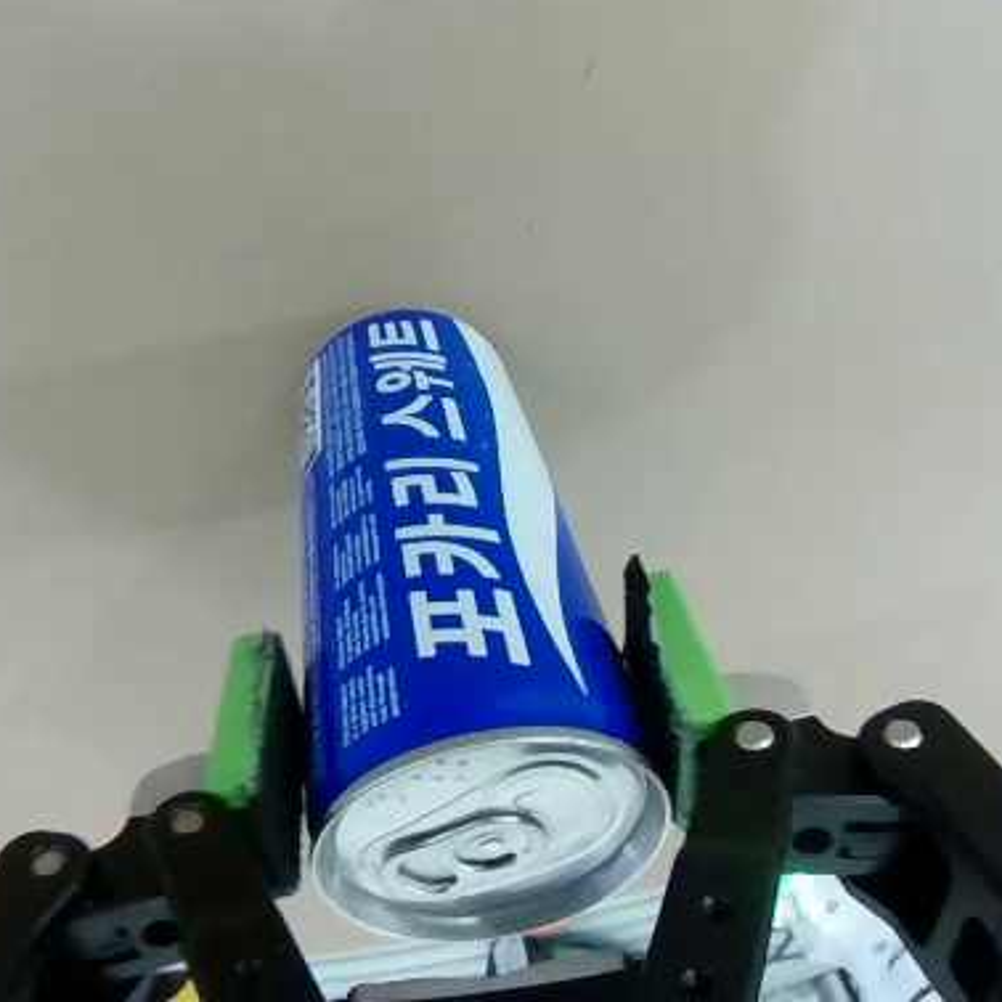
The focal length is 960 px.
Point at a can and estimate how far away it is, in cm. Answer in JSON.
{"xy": [486, 796], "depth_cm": 10.7}
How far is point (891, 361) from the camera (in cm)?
23.8
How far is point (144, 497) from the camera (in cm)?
24.8
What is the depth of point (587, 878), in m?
0.12
